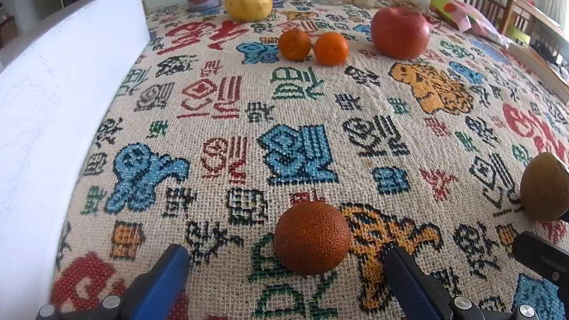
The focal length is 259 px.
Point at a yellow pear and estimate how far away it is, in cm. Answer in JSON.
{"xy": [247, 2], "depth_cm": 27.9}
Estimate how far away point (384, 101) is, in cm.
18.9
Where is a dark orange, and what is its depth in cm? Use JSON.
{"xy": [312, 238], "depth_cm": 9.4}
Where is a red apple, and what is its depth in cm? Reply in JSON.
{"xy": [400, 33], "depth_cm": 21.1}
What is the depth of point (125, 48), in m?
0.216
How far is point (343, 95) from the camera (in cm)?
19.3
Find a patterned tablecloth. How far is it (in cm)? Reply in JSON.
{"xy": [330, 117], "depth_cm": 17.5}
